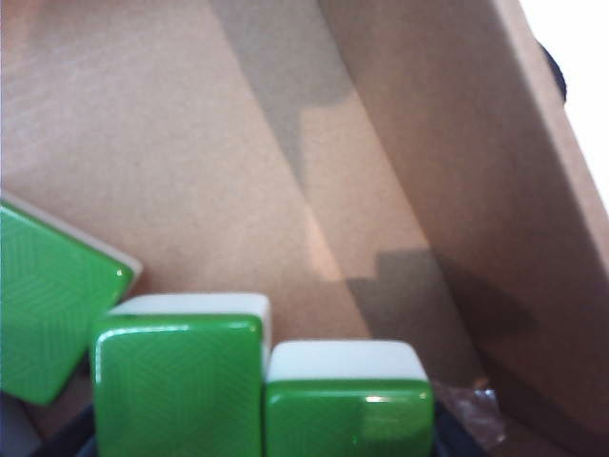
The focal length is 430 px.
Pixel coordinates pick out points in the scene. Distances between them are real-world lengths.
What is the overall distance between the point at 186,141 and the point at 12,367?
66mm

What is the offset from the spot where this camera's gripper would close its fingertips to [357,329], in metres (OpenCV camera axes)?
(0.023, -0.008, 0.035)

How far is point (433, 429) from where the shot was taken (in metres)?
0.084

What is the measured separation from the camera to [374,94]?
0.385 ft

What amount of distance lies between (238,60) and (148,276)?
0.064 m

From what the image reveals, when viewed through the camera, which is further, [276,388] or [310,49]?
[310,49]

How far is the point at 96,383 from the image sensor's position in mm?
80

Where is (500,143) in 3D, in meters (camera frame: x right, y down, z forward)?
(0.034, -0.016, 0.078)

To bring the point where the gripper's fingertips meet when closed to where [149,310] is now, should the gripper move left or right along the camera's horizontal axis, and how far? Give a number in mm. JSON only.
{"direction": "left", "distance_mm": 22}

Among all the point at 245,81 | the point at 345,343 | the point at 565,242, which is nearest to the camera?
the point at 565,242

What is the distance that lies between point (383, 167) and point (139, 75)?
0.236ft

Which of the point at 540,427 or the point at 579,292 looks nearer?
the point at 579,292

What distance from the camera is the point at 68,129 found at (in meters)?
0.111

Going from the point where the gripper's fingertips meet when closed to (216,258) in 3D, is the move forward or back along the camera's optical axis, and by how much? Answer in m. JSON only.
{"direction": "forward", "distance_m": 0.025}

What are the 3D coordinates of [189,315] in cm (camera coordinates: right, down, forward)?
(-2.3, 1.6, 8.1)

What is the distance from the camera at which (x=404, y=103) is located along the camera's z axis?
0.342ft

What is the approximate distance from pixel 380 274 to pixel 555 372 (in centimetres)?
5.1

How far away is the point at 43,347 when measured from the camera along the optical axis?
0.295ft

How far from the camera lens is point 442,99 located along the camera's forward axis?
88 millimetres

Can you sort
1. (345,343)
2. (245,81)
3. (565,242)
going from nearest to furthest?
(565,242)
(345,343)
(245,81)

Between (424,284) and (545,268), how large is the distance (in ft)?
0.172

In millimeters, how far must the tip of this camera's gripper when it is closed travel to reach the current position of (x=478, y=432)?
48

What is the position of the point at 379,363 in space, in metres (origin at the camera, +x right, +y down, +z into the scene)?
(0.014, 0.028, 0.089)

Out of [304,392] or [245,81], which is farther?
[245,81]

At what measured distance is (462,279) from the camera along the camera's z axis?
0.121m

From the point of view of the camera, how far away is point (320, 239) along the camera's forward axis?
126 mm

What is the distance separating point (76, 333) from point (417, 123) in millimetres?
88
